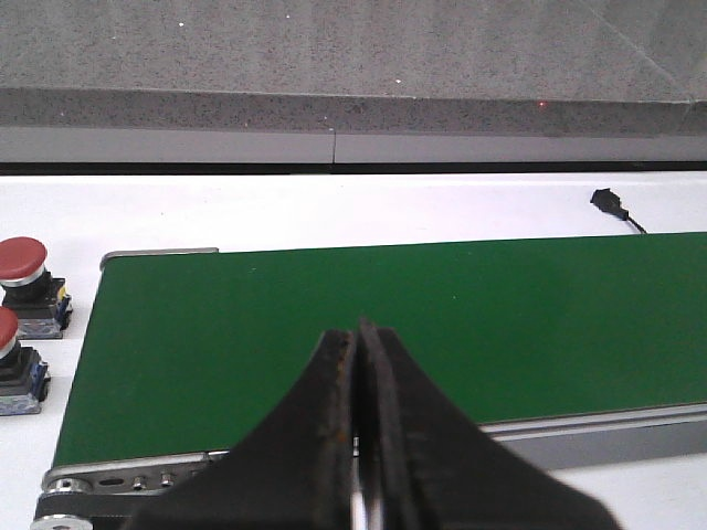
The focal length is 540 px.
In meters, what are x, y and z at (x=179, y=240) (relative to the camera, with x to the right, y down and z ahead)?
(-0.157, 0.000, 0.488)

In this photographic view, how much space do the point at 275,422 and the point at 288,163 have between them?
515mm

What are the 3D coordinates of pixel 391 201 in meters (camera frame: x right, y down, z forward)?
(0.038, -0.040, 0.557)

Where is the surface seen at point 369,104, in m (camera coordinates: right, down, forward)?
(0.015, -0.132, 0.527)

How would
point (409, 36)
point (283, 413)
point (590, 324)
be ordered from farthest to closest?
point (409, 36), point (590, 324), point (283, 413)

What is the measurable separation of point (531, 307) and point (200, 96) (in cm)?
34.3

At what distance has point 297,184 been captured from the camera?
1.849ft

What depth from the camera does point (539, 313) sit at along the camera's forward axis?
37.2 cm

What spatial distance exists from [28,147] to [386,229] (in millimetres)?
354

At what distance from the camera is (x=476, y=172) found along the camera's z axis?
1.998ft

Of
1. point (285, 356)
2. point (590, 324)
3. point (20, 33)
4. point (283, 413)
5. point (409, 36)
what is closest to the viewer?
point (283, 413)

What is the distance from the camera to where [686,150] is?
0.641 metres

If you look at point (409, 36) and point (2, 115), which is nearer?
point (2, 115)

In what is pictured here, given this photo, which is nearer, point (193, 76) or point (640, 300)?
point (640, 300)

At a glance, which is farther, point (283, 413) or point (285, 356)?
point (285, 356)

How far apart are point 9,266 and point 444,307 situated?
0.287 meters

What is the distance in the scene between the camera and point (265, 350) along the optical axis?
0.331m

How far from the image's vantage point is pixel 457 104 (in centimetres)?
53.7

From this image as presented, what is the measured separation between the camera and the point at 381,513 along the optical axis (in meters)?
0.078

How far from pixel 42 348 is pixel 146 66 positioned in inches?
10.90

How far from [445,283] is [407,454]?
1.056 feet

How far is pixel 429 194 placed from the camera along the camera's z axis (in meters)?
0.570

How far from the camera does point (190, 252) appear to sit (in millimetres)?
385
